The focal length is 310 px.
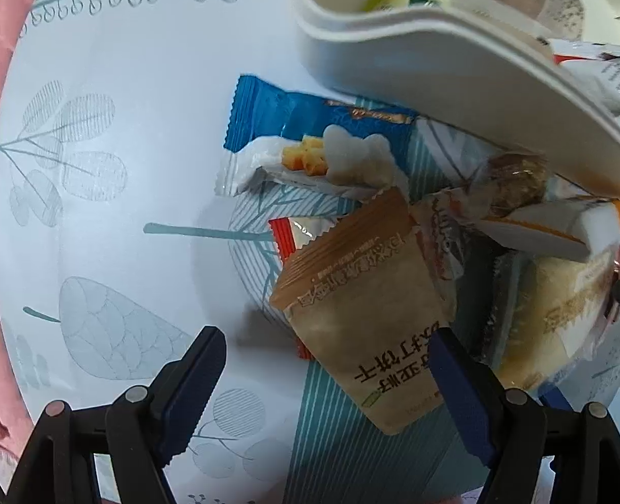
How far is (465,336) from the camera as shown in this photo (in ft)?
0.501

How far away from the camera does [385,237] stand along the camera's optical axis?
0.336 ft

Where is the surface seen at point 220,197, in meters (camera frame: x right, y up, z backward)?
(-0.036, 0.022, -0.121)

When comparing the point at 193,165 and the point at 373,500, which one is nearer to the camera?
the point at 193,165

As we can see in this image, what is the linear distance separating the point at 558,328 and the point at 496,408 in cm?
8.9

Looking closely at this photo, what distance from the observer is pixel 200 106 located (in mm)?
112

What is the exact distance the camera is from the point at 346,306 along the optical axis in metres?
0.107

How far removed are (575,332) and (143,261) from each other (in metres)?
0.214

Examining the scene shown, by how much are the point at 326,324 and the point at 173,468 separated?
150 millimetres

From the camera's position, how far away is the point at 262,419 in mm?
146

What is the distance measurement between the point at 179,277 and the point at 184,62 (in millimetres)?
92

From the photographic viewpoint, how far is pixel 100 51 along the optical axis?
9.8 centimetres

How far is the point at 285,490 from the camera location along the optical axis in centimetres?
16.2

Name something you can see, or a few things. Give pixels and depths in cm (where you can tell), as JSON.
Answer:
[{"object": "leaf-print tablecloth", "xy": [121, 160], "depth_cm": 11.2}, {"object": "orange-and-white packet", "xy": [553, 221]}, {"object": "blue packet", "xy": [315, 130], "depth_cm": 11.0}, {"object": "red-and-white packet", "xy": [300, 236]}, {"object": "white bin", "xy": [428, 72]}, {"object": "brown packet", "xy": [365, 322], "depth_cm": 11.0}]

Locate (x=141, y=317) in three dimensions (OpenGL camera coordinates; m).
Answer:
(-0.077, -0.030, -0.127)

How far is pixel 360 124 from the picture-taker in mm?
114

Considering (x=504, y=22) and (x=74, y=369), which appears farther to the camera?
(x=74, y=369)

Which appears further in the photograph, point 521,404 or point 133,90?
point 133,90
